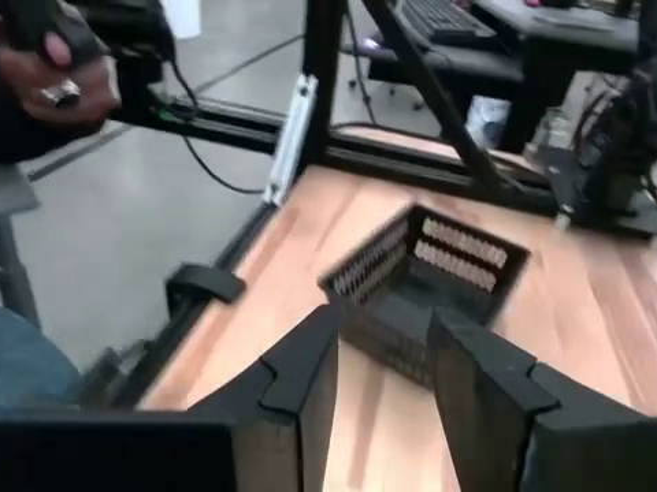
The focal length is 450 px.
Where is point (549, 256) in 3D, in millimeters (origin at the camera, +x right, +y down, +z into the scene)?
(230, 11, 456)

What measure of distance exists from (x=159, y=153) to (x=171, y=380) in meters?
2.31

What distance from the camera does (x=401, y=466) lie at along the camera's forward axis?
25.8cm

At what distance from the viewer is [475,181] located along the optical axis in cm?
53.4

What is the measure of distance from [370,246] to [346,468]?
0.524 ft

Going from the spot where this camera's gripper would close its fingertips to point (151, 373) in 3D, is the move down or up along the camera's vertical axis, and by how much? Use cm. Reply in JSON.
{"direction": "down", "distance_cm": 6.4}

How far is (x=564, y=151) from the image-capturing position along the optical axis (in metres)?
0.61

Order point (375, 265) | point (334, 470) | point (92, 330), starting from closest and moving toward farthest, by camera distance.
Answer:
point (334, 470) → point (375, 265) → point (92, 330)

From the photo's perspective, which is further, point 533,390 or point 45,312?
point 45,312

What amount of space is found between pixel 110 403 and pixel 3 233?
0.52 m

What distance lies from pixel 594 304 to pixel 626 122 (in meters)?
0.20

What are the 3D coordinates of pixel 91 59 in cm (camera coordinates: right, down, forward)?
(-21.0, -16.6, 40.0)

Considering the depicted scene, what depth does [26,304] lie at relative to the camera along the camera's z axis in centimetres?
71.7

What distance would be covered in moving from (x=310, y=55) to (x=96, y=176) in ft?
6.46

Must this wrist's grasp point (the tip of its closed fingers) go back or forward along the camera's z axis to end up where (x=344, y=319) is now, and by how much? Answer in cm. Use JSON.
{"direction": "forward", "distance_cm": 20.3}

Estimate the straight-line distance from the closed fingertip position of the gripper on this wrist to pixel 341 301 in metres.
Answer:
0.19

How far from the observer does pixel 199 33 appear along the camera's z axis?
3977mm

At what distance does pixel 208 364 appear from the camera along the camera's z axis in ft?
1.00

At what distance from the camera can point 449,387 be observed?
8.7 centimetres

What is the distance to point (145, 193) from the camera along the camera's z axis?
80.80 inches

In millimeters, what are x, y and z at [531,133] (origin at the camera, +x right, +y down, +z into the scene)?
(423, -235, 914)

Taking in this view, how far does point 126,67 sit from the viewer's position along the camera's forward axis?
578mm

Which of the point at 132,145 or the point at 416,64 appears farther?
the point at 132,145

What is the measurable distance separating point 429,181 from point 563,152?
21.9 cm

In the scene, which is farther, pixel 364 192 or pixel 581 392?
pixel 364 192

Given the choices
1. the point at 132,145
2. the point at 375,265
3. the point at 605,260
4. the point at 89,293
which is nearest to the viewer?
the point at 375,265

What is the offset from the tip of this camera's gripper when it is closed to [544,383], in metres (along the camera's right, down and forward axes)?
(0.019, 0.002, -0.043)
